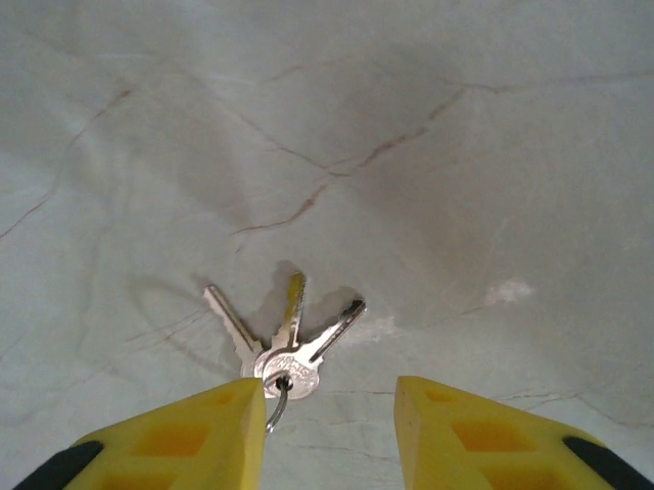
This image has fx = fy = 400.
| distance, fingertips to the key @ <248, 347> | 3.7 centimeters |
